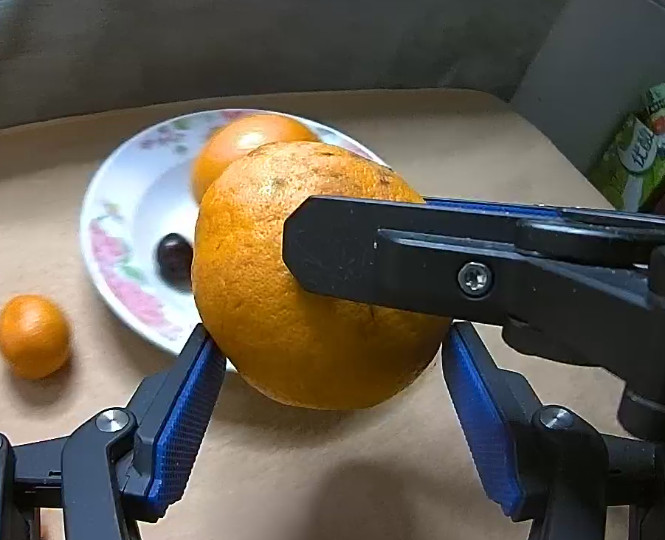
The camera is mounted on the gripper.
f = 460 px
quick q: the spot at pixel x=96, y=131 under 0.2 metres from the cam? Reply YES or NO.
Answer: NO
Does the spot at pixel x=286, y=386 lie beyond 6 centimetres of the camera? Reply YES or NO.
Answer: YES
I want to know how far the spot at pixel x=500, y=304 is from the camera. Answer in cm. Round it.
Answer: The spot at pixel x=500, y=304 sits about 6 centimetres away.
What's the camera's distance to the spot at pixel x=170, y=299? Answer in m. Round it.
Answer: Close to 0.20 metres.
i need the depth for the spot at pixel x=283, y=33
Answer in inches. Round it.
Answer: It's 11 inches away.
